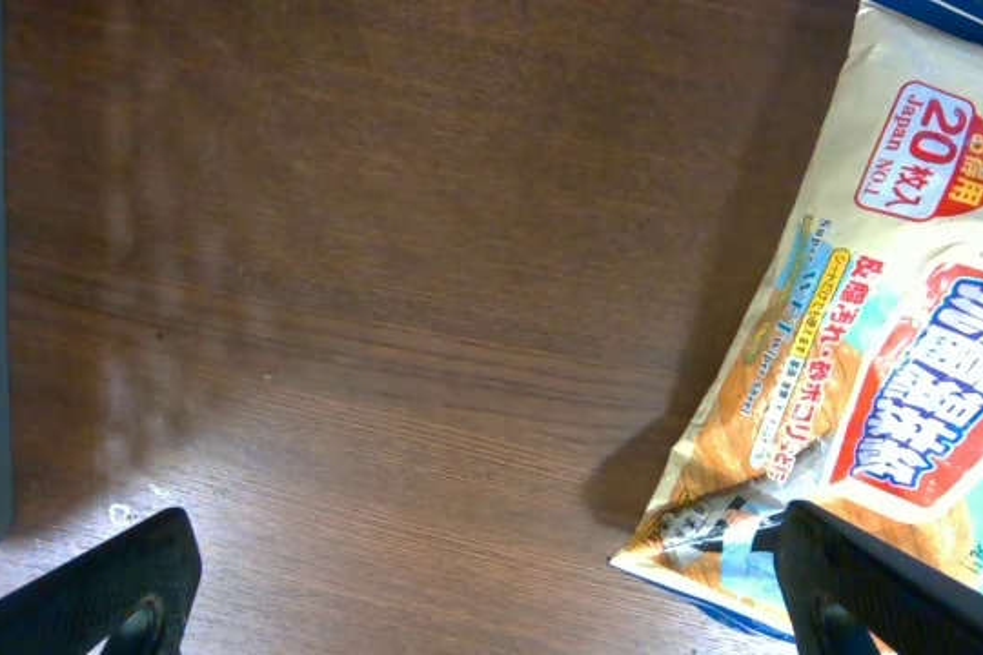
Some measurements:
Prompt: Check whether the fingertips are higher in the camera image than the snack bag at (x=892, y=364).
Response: no

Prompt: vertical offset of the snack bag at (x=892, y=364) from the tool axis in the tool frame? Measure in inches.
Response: 0.8 in down

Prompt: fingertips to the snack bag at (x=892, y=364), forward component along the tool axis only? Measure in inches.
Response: 3.7 in

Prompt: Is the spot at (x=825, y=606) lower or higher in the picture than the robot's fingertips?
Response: lower

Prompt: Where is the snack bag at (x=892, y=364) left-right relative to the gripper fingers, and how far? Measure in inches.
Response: 5.1 in to the right

